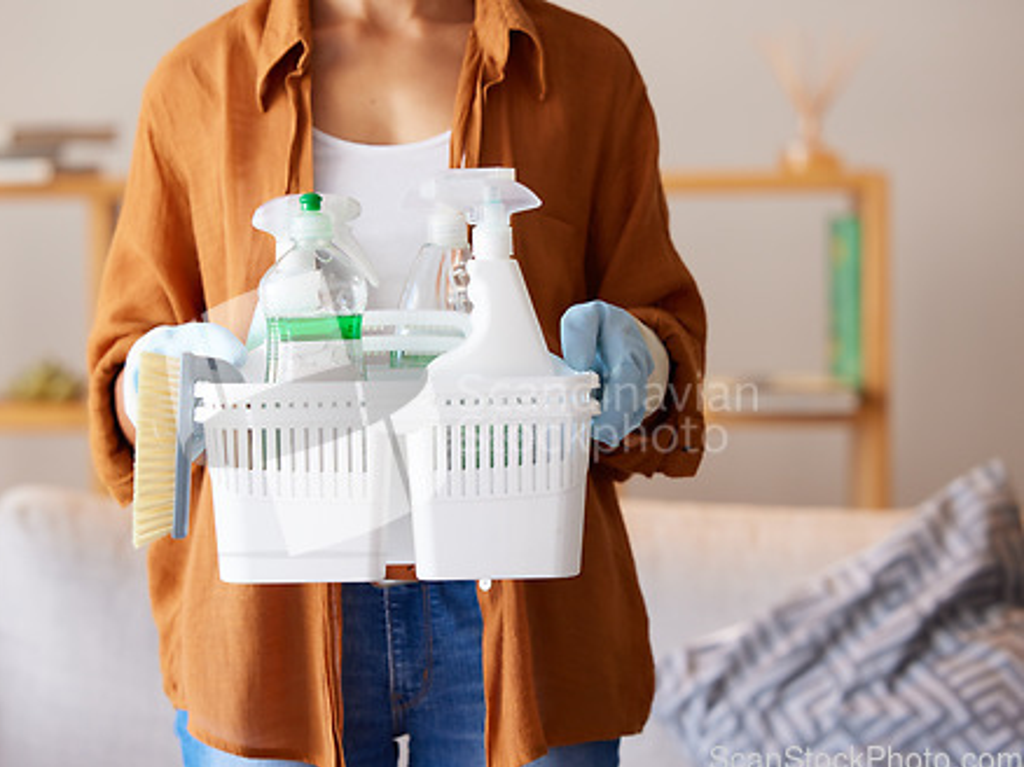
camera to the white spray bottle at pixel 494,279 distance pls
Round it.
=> approximately 1.3 m
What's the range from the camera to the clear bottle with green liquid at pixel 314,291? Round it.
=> approximately 1.3 m
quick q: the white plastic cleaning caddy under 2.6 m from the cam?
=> yep
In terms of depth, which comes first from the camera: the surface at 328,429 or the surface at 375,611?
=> the surface at 328,429
